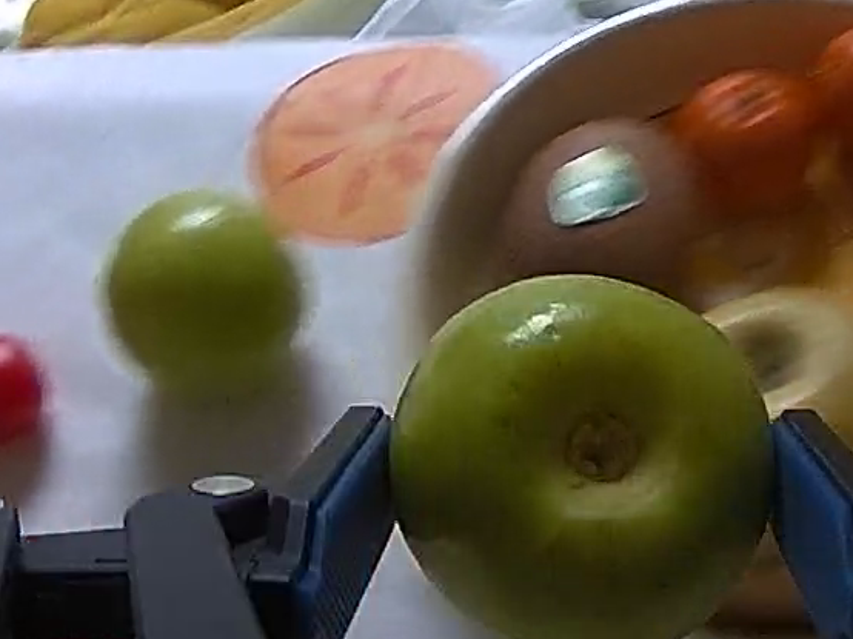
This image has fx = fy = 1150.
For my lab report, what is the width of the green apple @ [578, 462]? I'd say 43 millimeters.
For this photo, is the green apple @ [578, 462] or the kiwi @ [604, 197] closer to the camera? The green apple is in front.
